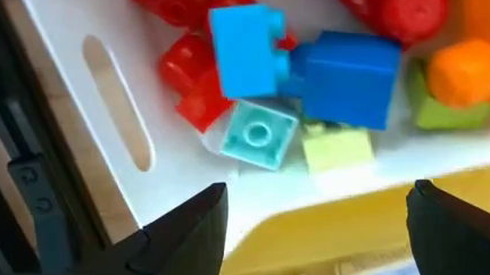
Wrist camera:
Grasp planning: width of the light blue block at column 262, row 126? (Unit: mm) 32 mm.
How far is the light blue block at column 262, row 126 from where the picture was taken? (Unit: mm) 186 mm.
